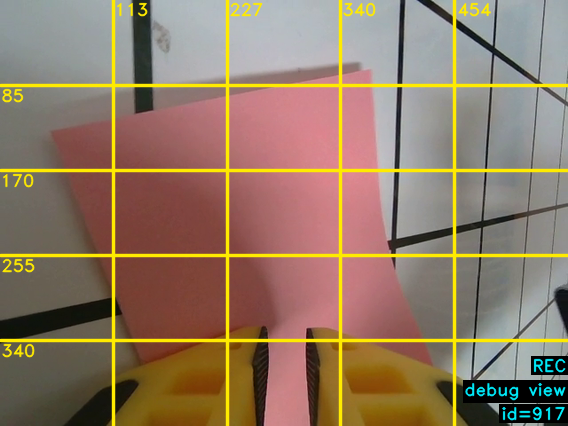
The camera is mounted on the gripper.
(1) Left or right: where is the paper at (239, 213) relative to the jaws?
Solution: Left
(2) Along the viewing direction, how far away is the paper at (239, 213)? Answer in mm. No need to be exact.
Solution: 91 mm
